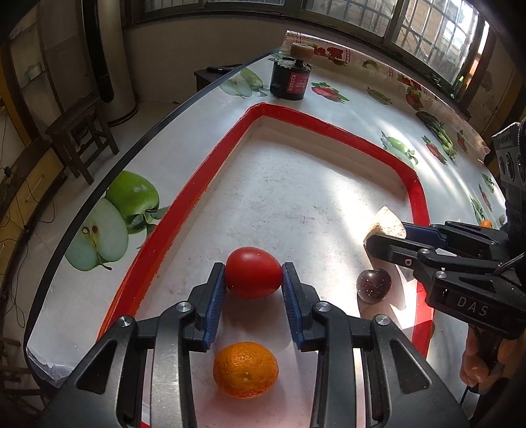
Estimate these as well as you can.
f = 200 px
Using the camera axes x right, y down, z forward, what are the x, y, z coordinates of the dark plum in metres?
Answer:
0.082, 0.046, 0.113
